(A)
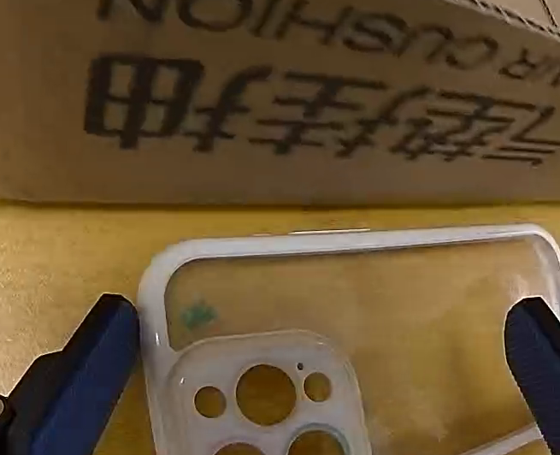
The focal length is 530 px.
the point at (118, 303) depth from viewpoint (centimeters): 11
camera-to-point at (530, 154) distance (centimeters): 13
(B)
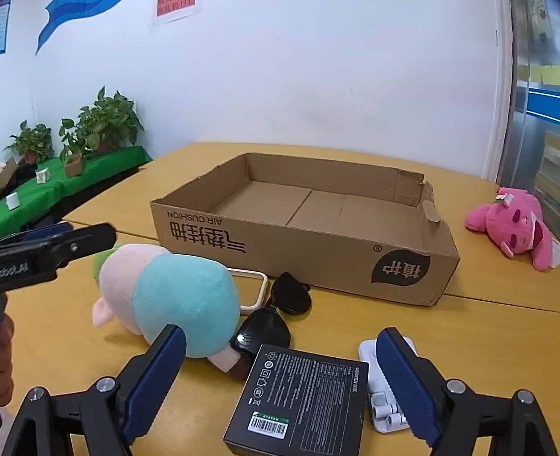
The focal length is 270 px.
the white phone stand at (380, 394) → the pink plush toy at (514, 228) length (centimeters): 48
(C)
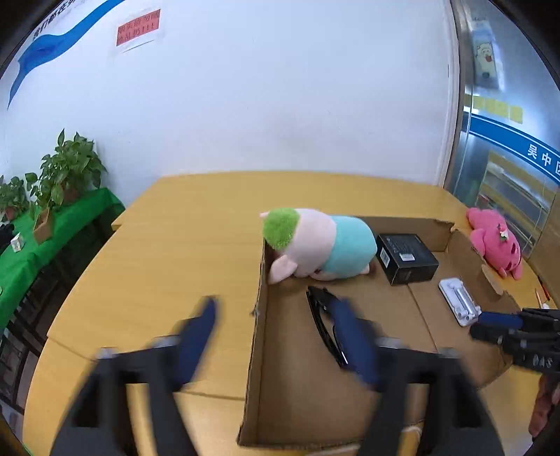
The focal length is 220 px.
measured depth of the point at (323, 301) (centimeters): 29
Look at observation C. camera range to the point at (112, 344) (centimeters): 23
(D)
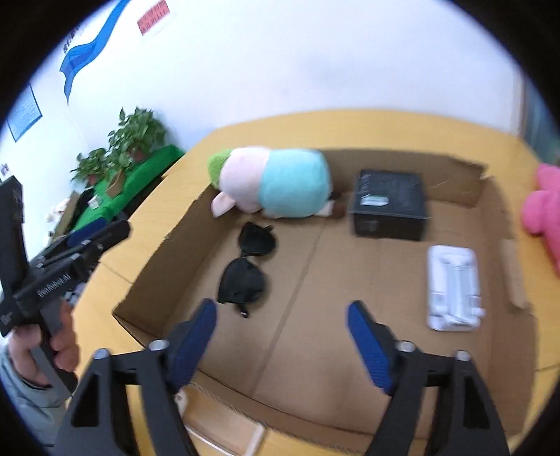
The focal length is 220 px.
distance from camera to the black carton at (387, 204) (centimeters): 25
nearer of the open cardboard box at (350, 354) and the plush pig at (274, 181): open cardboard box
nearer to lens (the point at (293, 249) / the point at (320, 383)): point at (320, 383)
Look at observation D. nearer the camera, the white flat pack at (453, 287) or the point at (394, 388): point at (394, 388)
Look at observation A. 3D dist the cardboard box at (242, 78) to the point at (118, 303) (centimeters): 6
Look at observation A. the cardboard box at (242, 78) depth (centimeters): 8
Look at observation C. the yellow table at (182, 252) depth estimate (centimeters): 41
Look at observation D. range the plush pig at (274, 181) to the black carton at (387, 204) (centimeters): 15
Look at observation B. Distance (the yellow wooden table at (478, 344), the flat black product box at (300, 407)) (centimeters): 27
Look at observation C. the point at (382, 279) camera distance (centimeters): 35
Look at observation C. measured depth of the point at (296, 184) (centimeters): 71
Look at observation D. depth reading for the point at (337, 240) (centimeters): 30
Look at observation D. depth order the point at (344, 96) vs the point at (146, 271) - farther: point at (344, 96)
